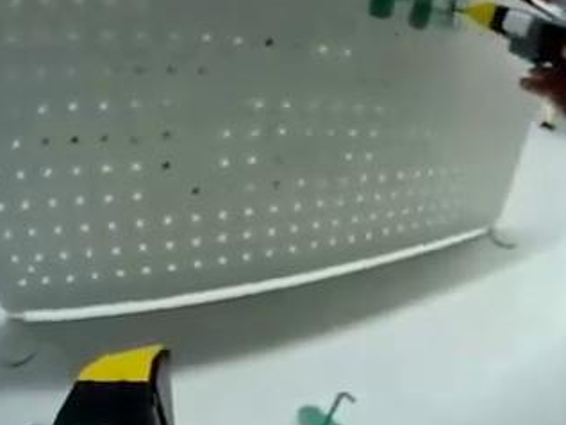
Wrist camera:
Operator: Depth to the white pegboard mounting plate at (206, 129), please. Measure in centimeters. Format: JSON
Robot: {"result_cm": 30.1}
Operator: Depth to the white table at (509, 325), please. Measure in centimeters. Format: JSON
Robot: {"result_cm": 37.8}
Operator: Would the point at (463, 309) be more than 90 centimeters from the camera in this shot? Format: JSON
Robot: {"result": false}
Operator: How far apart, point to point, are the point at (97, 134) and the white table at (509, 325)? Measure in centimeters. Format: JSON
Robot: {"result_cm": 46.5}
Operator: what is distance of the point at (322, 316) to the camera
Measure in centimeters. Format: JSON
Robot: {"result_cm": 39.0}
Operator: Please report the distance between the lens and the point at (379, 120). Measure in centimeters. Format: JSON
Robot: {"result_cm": 36.6}
